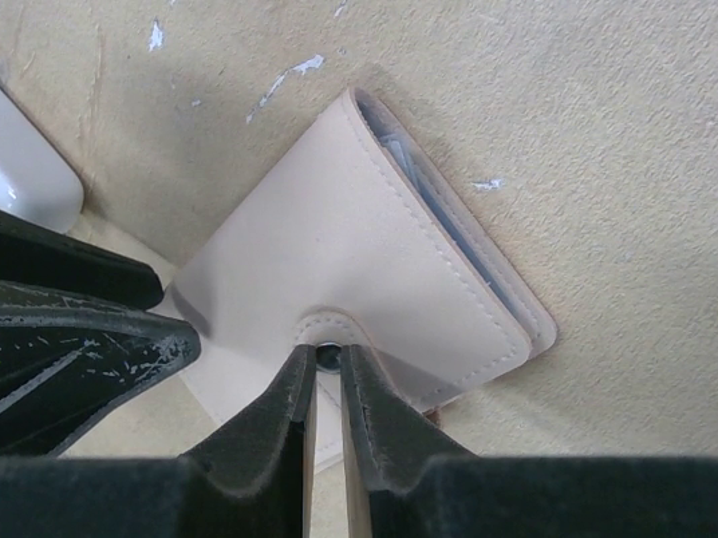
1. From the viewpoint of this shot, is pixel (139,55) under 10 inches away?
Yes.
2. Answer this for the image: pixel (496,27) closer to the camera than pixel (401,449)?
No.
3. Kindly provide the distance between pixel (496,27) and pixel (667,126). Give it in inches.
1.6
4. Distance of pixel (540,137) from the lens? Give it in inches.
5.1
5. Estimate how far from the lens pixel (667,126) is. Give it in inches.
4.7
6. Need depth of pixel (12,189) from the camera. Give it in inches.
7.3
